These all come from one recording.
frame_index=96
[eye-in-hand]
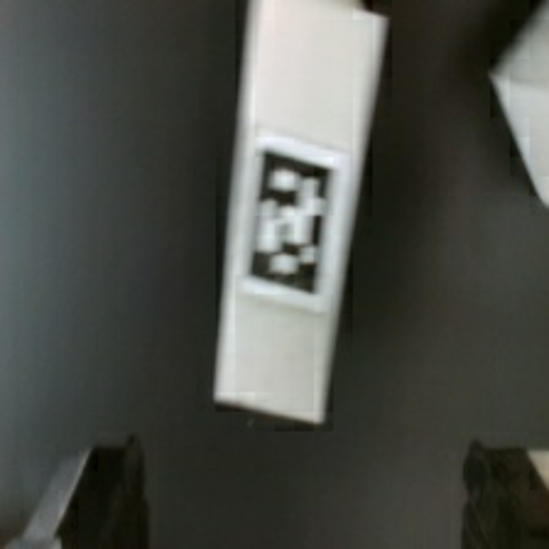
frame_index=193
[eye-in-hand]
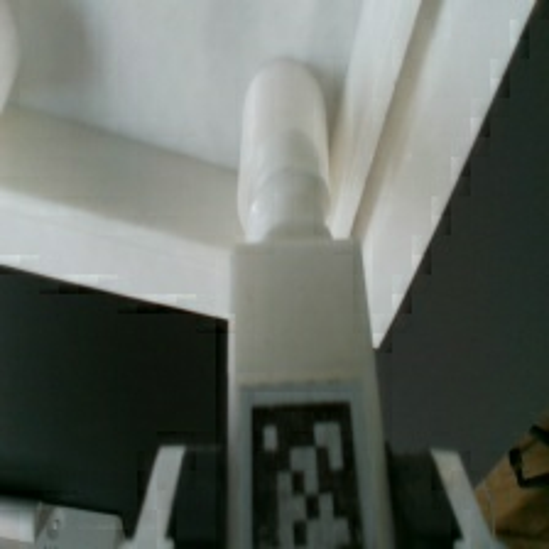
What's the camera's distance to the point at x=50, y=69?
0.141m
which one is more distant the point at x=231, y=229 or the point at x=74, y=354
The point at x=74, y=354
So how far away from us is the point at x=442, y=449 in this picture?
0.282m
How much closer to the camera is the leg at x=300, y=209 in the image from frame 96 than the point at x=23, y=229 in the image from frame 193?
0.042m
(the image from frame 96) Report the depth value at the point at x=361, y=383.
0.144m
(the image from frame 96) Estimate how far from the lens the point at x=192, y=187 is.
0.132m
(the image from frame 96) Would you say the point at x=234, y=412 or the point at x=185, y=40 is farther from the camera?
The point at x=234, y=412
